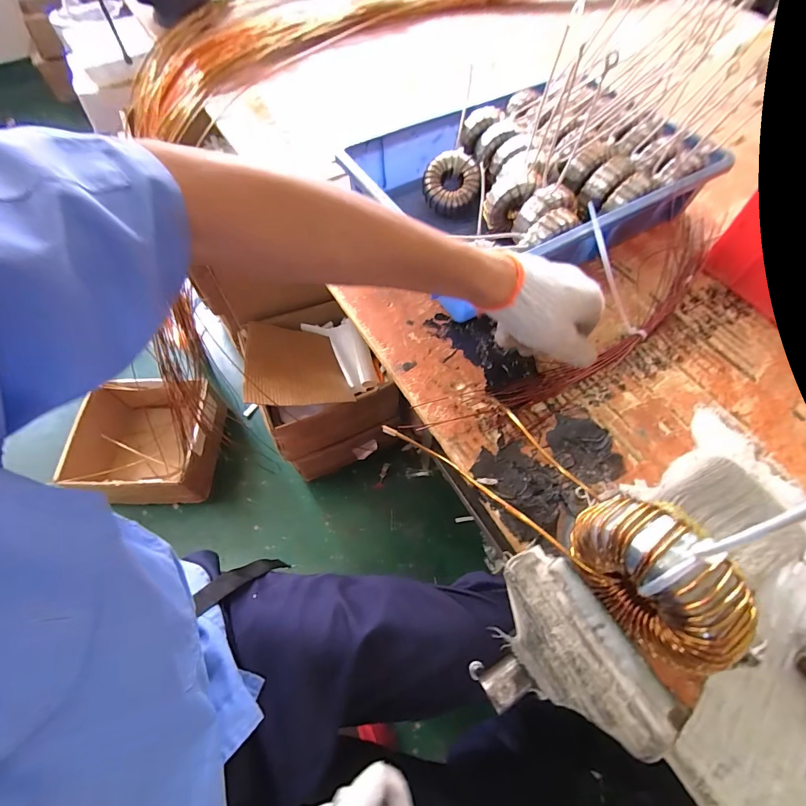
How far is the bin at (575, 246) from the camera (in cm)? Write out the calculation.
Edge pixels: (441, 301), (734, 157)
Real size ≈ 43.6 cm
Size in pixels = √((734 − 441)² + (301 − 157)²) = 326 px
Focal length ≈ 400 px
Depth = focal length × real size / size in pixels = 400 × 43.6 / 326 = 53.5 cm
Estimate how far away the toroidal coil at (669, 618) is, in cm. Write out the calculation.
Edge pixels: (586, 507), (741, 661)
Real size ≈ 10.5 cm
Size in pixels = √((741 − 586)² + (661 − 507)²) = 218 px
Depth = focal length × real size / size in pixels = 400 × 10.5 / 218 = 19.3 cm
